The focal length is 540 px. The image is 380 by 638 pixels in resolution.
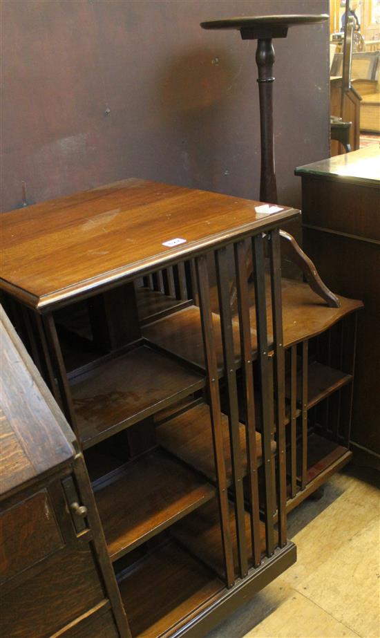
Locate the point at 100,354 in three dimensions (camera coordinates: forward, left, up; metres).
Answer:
(1.26, 0.21, -0.08)

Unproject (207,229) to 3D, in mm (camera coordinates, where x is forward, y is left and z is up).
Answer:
(1041, -34, 171)

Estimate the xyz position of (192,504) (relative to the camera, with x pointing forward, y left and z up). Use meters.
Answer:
(1.22, -0.01, -0.42)

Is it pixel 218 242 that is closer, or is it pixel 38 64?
pixel 218 242

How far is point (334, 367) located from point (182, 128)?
940mm

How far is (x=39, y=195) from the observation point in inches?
58.8

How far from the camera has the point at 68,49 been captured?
1435 mm

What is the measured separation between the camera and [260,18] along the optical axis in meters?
1.32

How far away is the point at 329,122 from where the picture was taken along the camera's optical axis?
7.27 feet

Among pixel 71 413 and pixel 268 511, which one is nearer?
pixel 71 413

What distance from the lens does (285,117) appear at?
2.07 m

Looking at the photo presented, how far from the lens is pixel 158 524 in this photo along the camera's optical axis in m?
1.18

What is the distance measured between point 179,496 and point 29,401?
58cm

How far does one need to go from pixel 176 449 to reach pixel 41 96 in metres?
0.98

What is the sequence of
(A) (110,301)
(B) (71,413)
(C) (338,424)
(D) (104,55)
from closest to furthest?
(B) (71,413), (A) (110,301), (D) (104,55), (C) (338,424)

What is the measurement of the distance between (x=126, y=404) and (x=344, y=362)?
3.15ft

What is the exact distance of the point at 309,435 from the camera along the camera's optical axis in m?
1.99

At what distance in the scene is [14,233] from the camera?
114cm

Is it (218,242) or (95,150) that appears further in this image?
(95,150)

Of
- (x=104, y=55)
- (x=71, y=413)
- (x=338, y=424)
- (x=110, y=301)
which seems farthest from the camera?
(x=338, y=424)

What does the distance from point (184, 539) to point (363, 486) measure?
0.75 meters

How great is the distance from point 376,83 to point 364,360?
14.2 feet

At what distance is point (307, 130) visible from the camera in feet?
7.07
